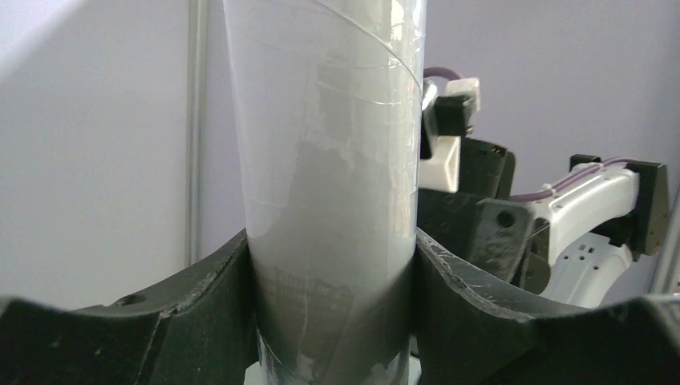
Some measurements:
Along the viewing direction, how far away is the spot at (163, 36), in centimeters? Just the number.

76.9

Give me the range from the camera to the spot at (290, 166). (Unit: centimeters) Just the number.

9.3

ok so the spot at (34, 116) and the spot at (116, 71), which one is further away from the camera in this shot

spot at (116, 71)

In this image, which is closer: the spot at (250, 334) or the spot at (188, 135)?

spot at (250, 334)

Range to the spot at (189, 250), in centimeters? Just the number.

93.4

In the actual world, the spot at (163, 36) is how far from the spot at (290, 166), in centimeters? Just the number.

85.4

